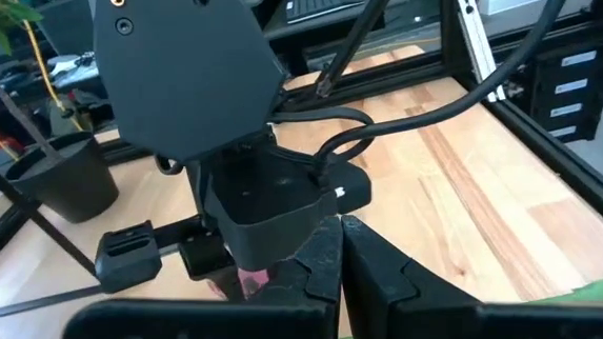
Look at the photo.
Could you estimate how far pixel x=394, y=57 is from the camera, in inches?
Somewhere near 25.1 inches.
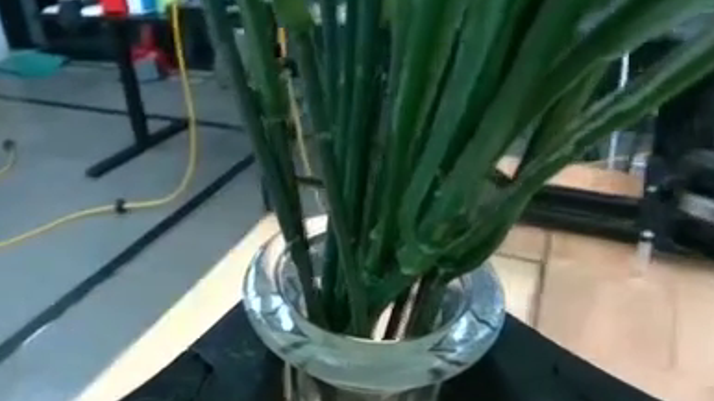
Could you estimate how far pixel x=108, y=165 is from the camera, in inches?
Somewhere near 114.3 inches.
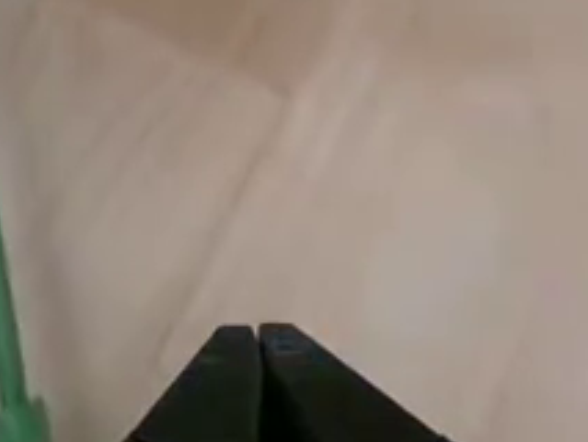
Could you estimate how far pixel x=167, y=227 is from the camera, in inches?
Somewhere near 5.3 inches.
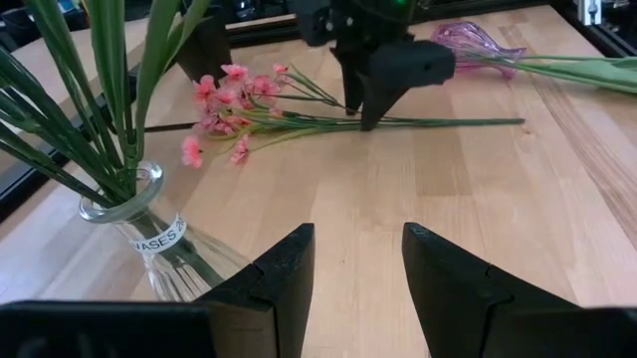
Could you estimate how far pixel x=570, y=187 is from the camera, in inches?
Somewhere near 10.4 inches.
